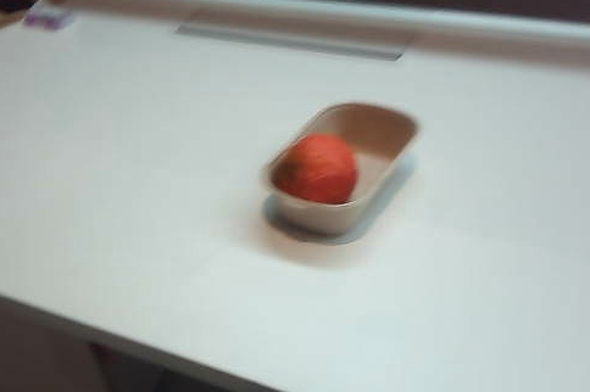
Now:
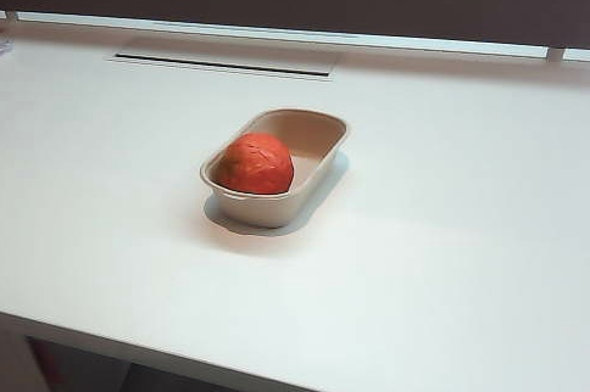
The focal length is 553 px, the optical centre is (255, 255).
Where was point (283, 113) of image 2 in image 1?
[351, 107]
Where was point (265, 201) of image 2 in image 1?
[325, 210]
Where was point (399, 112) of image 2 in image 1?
[477, 105]
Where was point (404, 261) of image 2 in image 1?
[473, 283]
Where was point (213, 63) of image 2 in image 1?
[279, 41]
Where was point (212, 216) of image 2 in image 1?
[270, 219]
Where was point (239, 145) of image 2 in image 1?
[302, 148]
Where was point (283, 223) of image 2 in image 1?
[342, 231]
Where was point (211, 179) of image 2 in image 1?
[271, 182]
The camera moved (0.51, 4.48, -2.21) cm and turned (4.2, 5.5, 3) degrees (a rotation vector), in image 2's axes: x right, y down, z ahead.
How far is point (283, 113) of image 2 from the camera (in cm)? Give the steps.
Match in image 1: (351, 107)
Lens distortion: small
With the camera's turn undone = (351, 107) rotated by (-4.2, -5.5, -3) degrees = (289, 148)
Parallax in y = 148 - 113 = 35 px
Pixels from centre = 148 - 255 = -107 px
Depth = (focal length · move down - pixels from centre · move ahead) / parallax = (553 · 4.48 - (-107) · (-2.21)) / 35 = (2477.44 - 236.47) / 35 = 2240.97 / 35 = 64.0 cm
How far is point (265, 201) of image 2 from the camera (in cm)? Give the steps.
Match in image 1: (325, 210)
Lens distortion: small
With the camera's turn undone = (325, 210) rotated by (-4.2, -5.5, -3) degrees = (270, 249)
Parallax in y = 249 - 201 = 48 px
Pixels from centre = 249 - 255 = -6 px
Depth = (focal length · move down - pixels from centre · move ahead) / parallax = (553 · 4.48 - (-6) · (-2.21)) / 48 = (2477.44 - 13.26) / 48 = 2464.18 / 48 = 51.3 cm
